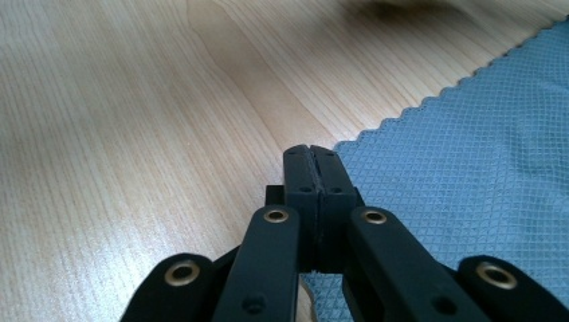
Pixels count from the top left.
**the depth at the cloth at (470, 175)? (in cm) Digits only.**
12.3

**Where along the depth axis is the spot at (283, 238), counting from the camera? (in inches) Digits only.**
2.5

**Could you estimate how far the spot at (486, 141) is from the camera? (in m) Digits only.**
0.133

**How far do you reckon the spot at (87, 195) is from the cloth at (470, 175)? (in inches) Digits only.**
6.0

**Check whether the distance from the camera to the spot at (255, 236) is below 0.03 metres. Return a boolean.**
False

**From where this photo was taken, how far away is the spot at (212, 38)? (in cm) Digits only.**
15.1

